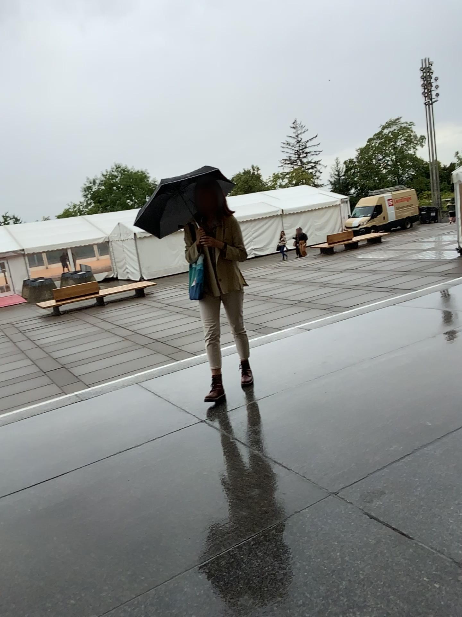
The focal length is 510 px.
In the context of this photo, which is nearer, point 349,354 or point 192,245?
point 192,245

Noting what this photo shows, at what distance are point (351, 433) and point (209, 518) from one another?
1095mm

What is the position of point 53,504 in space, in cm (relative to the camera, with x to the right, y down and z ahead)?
(-100, 110, 285)

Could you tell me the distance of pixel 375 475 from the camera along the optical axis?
8.66 ft

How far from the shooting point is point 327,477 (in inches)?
106

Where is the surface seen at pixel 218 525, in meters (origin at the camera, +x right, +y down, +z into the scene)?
(-0.06, 1.03, 2.42)

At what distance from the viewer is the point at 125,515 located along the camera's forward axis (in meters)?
2.62

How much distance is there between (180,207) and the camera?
4191 millimetres

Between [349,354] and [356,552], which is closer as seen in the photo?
[356,552]

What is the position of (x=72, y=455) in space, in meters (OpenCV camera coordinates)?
(-1.08, 1.01, 3.46)

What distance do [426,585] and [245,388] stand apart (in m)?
1.85

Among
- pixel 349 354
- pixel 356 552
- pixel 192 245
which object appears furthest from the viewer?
pixel 349 354

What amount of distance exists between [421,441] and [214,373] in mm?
1481

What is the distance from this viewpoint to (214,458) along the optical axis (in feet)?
10.3

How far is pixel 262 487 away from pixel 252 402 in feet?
2.73

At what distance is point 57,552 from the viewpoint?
2406 millimetres

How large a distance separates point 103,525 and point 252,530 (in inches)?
30.6

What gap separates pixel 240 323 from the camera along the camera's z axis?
4.19 m

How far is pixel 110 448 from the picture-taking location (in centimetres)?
348

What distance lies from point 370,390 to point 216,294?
139cm

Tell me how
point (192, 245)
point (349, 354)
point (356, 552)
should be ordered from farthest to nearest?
point (349, 354), point (192, 245), point (356, 552)

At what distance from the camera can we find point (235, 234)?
13.4ft
